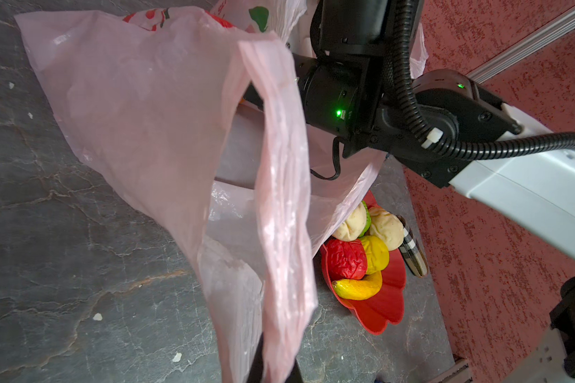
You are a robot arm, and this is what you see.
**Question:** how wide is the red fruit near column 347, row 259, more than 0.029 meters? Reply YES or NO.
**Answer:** YES.

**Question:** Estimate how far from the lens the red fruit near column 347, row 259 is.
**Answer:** 36.6 centimeters.

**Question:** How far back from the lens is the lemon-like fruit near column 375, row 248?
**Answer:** 40.6 centimeters.

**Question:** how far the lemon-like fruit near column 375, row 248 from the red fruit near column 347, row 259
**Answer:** 7.3 centimeters.

